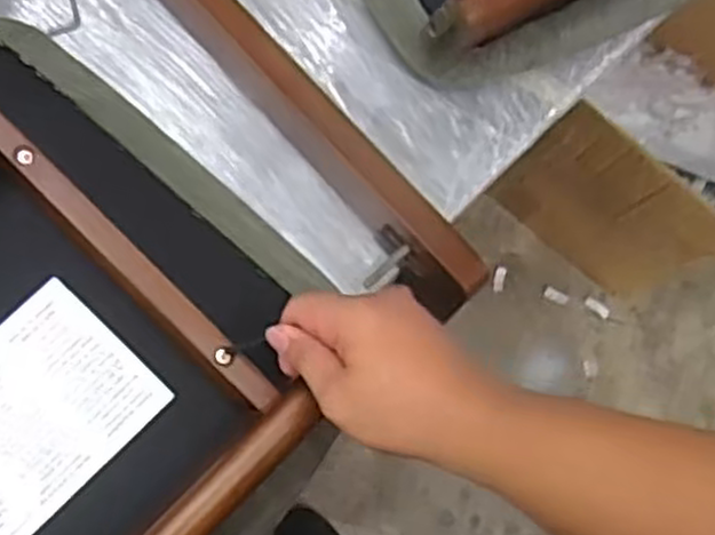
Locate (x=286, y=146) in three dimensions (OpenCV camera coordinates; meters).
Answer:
(-0.062, -0.099, 0.721)

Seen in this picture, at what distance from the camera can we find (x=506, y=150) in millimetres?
753

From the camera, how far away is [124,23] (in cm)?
69.8

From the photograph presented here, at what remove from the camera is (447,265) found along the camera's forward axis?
736 millimetres

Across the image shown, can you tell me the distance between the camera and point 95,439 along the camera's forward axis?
0.554 meters

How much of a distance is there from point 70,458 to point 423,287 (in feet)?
1.041

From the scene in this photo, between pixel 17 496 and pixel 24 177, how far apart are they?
0.221 metres

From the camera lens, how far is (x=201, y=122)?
27.70 inches

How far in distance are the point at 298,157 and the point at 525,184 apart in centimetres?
19.3

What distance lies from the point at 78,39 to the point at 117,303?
0.239 metres

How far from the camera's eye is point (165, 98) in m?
0.695

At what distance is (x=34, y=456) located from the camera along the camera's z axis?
0.541 m

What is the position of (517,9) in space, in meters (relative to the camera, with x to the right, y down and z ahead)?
(0.117, -0.197, 0.721)

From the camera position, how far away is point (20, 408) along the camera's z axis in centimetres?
54.8

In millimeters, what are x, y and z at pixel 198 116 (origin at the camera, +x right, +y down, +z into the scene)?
(-133, -125, 704)

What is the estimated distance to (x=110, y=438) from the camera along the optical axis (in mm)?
555
